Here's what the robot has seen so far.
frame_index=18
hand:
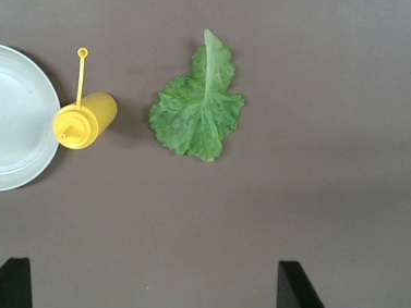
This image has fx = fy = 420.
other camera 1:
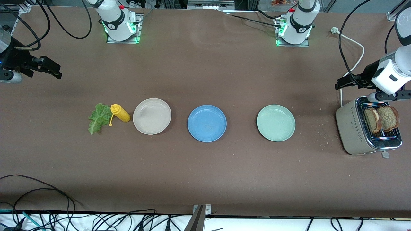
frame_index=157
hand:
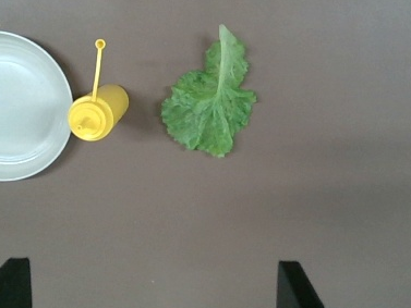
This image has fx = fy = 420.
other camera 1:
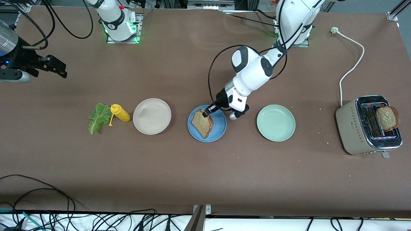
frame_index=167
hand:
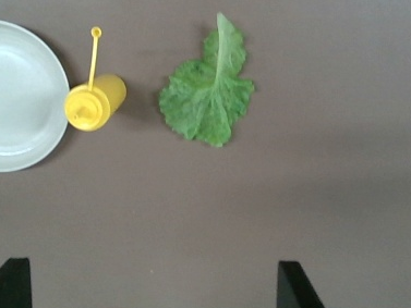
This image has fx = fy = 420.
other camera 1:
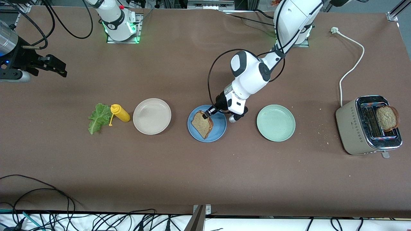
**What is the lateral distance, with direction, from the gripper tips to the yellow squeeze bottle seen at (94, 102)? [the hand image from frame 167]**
7.7 cm to the left

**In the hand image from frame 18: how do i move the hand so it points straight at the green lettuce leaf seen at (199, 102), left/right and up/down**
3.3 cm to the right / 3.3 cm up

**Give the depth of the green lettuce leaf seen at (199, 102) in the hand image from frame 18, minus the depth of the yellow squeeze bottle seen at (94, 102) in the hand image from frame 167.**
13.5 cm

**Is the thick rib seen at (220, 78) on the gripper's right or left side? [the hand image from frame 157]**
right

